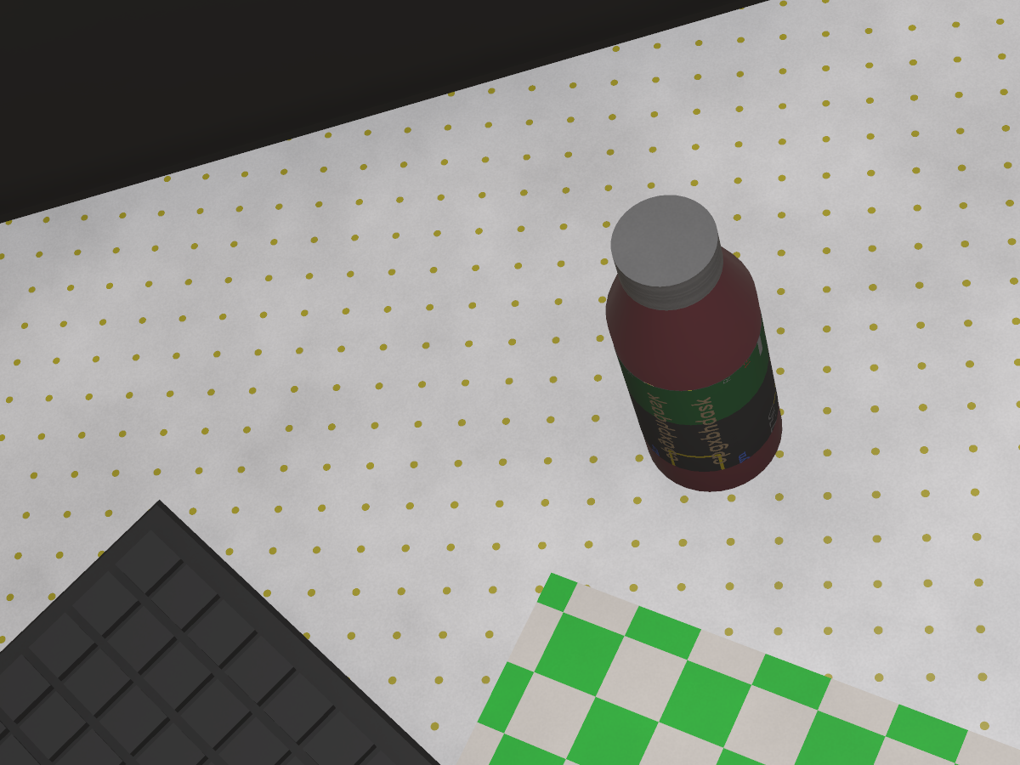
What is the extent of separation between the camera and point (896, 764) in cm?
60.8

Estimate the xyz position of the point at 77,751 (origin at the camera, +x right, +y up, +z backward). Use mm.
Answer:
(-135, -115, -645)

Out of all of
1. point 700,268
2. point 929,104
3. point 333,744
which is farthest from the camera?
point 929,104

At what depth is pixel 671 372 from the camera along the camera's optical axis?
1.949ft

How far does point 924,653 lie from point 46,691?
27.6 cm

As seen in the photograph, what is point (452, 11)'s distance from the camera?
682mm

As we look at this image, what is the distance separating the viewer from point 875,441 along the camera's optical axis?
659mm

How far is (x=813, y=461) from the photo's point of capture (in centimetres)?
66.0

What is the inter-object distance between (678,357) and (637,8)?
184 mm

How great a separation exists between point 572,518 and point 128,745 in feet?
0.515

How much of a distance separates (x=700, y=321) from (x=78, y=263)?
27.7 cm

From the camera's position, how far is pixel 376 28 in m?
0.680

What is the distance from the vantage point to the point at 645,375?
1.975 feet

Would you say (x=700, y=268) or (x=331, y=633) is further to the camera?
(x=331, y=633)

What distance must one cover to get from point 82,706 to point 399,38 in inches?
9.56

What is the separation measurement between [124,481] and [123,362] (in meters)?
0.048

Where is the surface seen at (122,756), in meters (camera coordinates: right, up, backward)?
(-0.121, -0.117, -0.644)

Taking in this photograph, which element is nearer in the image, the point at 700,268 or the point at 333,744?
the point at 700,268

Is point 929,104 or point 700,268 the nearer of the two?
point 700,268

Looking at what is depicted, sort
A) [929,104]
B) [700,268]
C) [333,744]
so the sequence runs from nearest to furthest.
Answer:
[700,268] < [333,744] < [929,104]

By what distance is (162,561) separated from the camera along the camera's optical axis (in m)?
0.671

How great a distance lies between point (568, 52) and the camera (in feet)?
2.466

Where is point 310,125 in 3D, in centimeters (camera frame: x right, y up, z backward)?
(-7.3, 9.4, -75.9)
